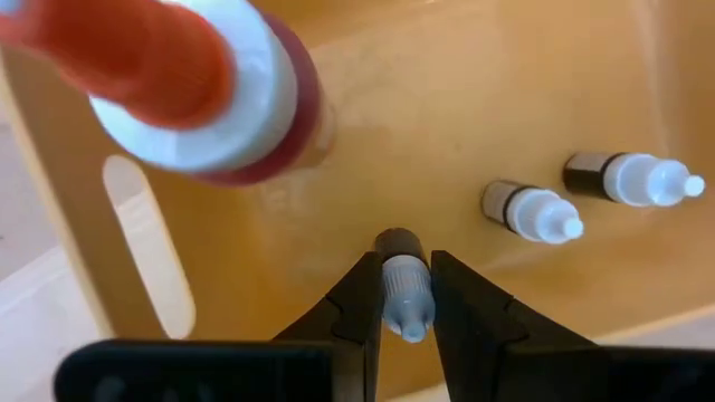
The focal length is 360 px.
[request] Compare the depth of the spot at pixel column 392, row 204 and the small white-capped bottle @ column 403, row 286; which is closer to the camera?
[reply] the small white-capped bottle @ column 403, row 286
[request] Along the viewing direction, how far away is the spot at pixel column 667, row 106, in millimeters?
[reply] around 147 millimeters
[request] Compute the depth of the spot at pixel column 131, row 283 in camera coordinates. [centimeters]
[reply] around 7.6 centimeters
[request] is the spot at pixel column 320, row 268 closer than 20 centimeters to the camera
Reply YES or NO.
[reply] YES
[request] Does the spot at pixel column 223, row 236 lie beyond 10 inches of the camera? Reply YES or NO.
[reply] NO
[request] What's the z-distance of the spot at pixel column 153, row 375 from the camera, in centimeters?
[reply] around 3.5 centimeters
